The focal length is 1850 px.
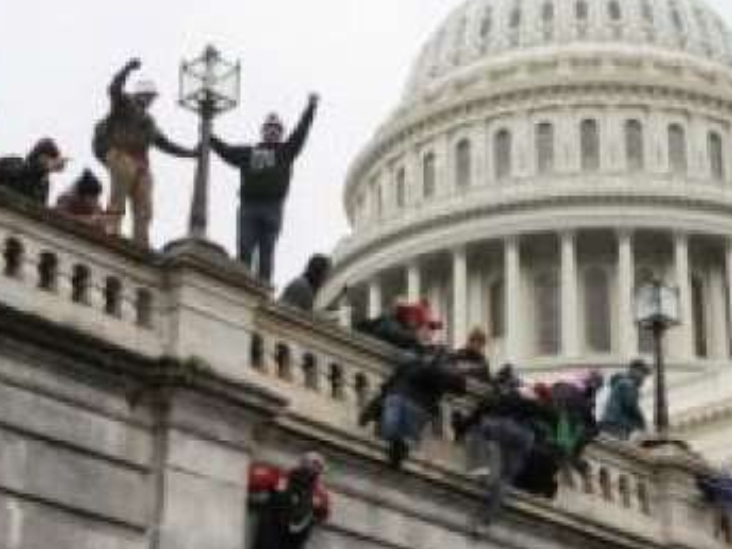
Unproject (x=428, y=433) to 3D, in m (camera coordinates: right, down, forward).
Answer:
(0.66, 1.68, 19.67)

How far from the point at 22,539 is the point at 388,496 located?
4576mm

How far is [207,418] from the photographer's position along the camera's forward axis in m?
16.9

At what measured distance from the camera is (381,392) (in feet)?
62.2

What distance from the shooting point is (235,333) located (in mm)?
17632

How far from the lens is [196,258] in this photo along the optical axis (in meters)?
17.4

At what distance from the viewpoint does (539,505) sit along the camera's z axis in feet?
66.1

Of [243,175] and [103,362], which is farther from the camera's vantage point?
[243,175]

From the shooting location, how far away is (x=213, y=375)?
1689cm

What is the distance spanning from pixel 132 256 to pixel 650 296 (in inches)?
397

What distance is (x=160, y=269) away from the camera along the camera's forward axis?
1741 cm

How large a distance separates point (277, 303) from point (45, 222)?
287 centimetres

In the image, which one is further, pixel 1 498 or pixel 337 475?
pixel 337 475

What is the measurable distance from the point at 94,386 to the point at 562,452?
632 centimetres

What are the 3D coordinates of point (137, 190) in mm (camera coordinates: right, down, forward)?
(-2354, -865, 18973)

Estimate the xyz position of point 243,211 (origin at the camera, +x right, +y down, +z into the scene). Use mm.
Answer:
(-1339, -687, 20186)

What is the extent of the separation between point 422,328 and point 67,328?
5.75m

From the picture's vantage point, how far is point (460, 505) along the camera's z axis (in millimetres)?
19359

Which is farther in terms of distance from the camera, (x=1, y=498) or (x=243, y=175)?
(x=243, y=175)

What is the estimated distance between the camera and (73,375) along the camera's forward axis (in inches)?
636

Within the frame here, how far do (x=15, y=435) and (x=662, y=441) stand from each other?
986 cm
